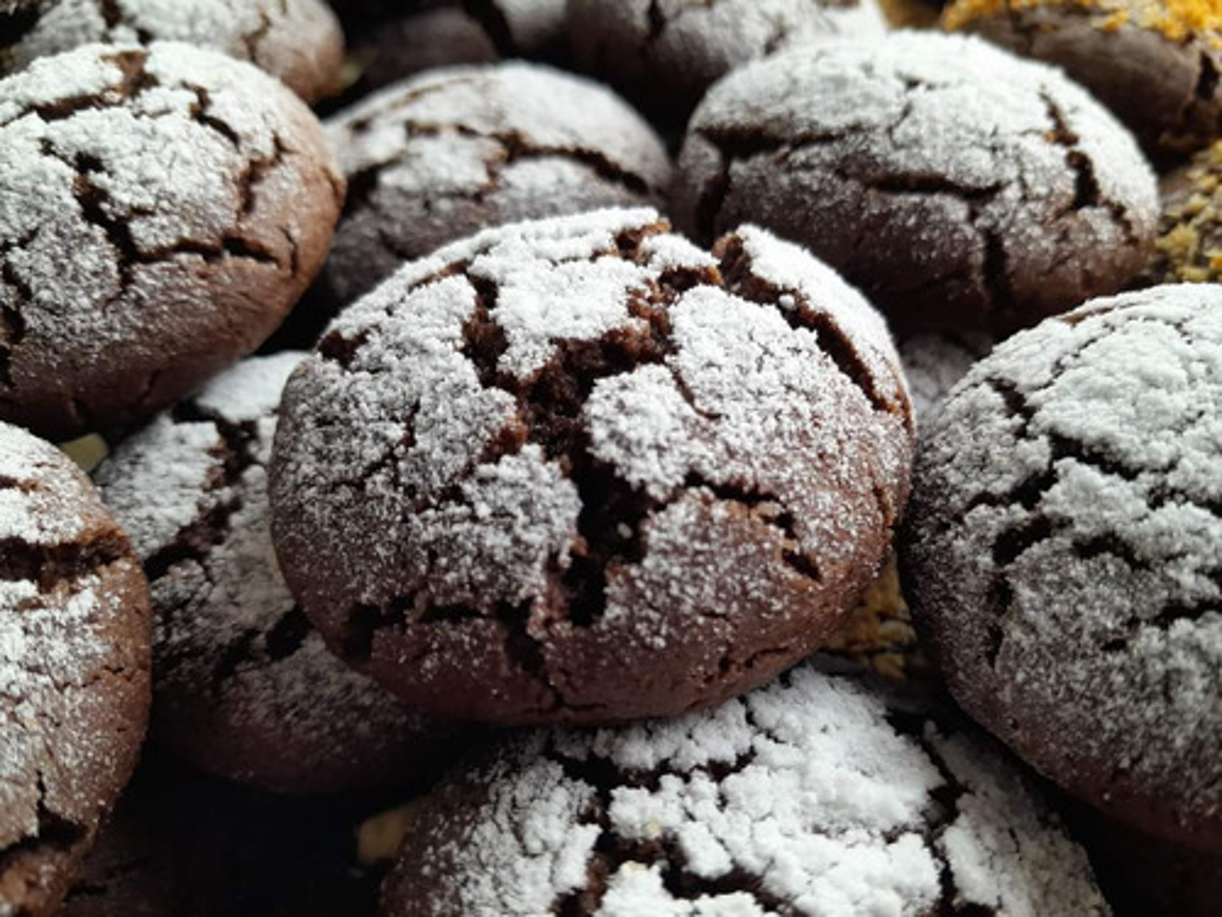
How far should the jaws open to grab the round cookie located at [590, 470]? (Unit: centimetres)
Answer:
I'd estimate 5.4 centimeters.
What distance separates the cookie stacked behind located at [245, 607] from the camera? (Unit: centimetres)
Answer:
That's 16.0 centimeters.
camera to the round cookie located at [590, 470] distance pls
(Unit: centimetres)
Answer:
I'd estimate 13.9 centimeters.
